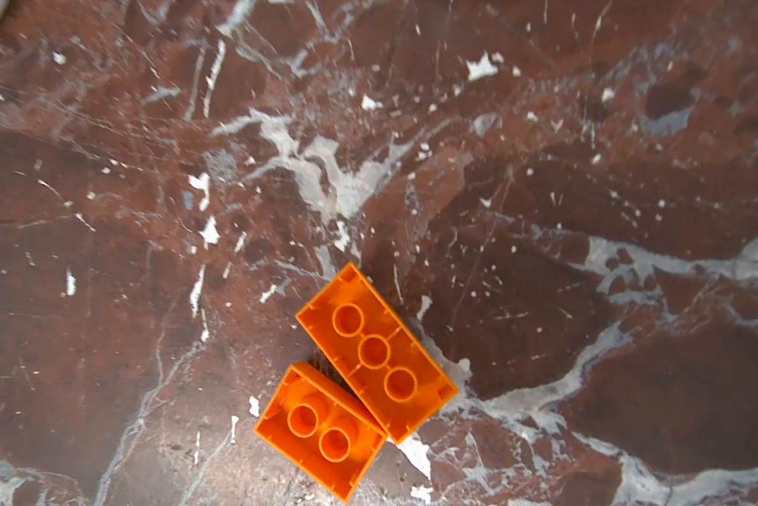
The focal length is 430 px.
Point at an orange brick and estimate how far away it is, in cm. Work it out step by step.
Pixel: (388, 370)
Opposite edges: (323, 289), (428, 418)
Span in the image = √((428 - 323)² + (418 - 289)²) = 166 px
True span ≈ 6.4 cm
Depth = focal length × true span / span in the image = 430 × 6.4 / 166 = 16.6 cm
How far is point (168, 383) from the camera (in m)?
0.22
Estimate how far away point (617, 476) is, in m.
0.17
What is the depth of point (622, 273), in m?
0.18
